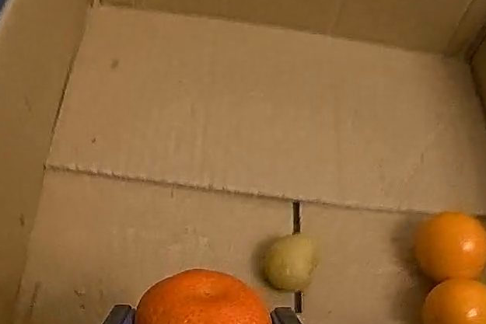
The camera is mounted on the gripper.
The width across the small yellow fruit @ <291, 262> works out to 1.1 in.
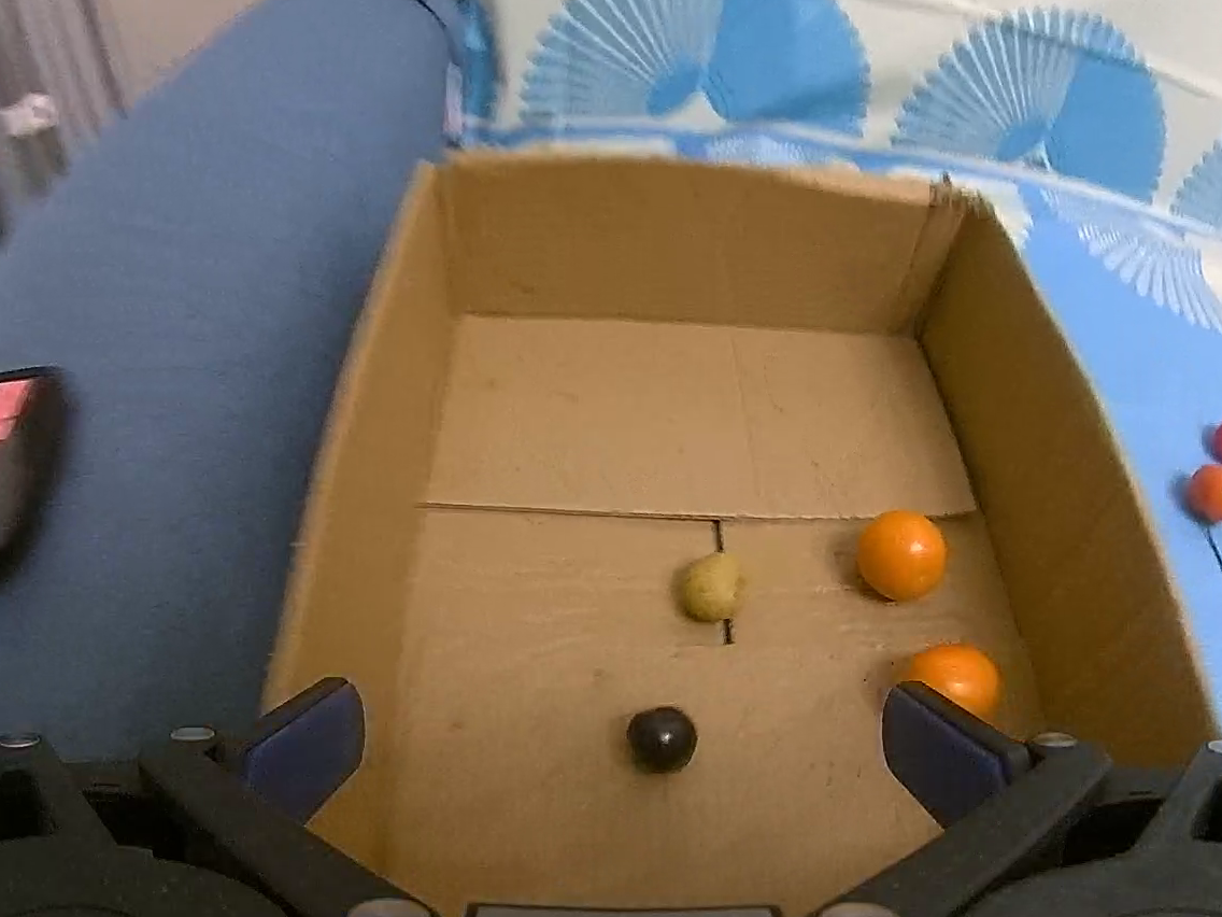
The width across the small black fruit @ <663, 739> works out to 1.0 in.
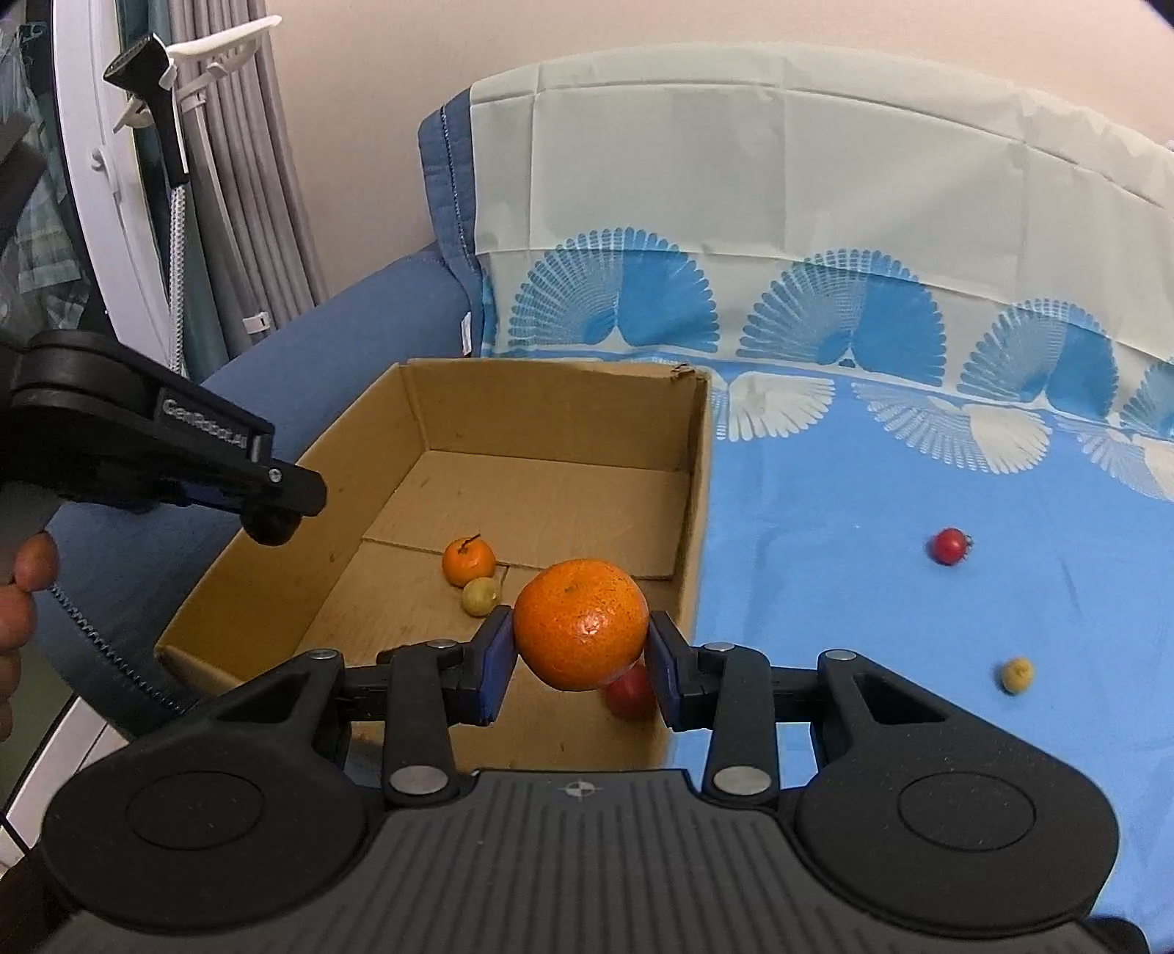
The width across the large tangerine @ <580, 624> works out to 1.3 in.
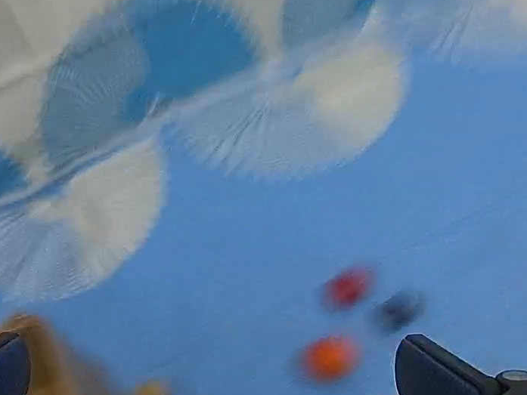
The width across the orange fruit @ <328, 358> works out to 1.9 in.
